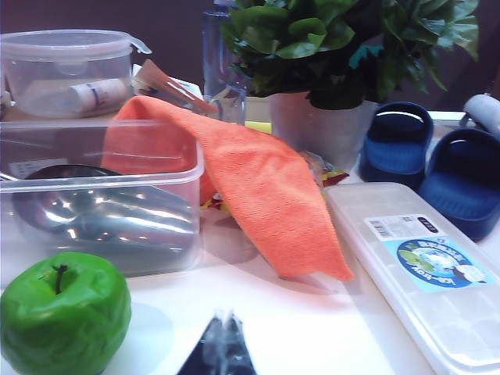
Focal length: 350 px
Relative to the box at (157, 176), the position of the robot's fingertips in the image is lower.
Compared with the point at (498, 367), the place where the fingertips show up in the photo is higher.
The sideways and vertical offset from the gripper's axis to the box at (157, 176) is 7.2 cm left and 5.8 cm down.
